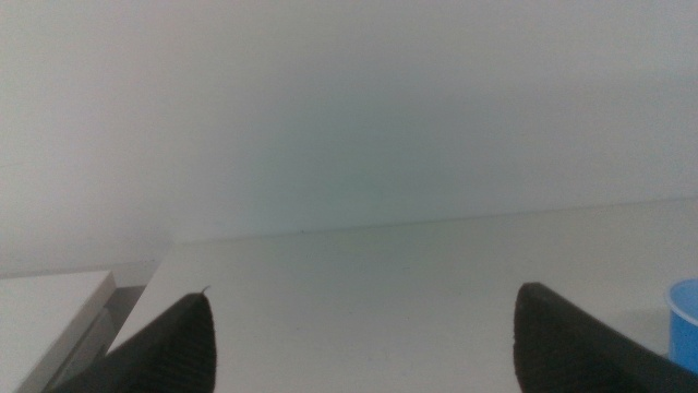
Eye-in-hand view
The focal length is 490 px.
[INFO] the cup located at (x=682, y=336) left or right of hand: Right.
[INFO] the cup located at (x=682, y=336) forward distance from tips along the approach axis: 18.0 cm.
